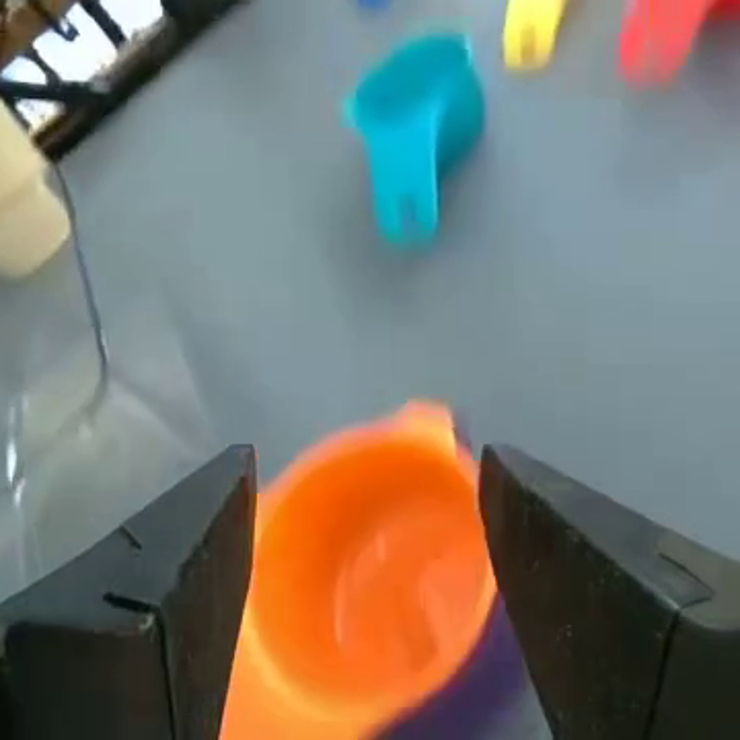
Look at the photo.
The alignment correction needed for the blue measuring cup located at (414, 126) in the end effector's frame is 3.6 cm to the right and 5.3 cm up.
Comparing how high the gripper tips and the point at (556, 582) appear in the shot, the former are higher.
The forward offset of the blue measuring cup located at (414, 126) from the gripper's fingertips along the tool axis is 25.6 cm.
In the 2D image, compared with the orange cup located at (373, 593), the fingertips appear higher.
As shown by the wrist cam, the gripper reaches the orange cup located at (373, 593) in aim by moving down.
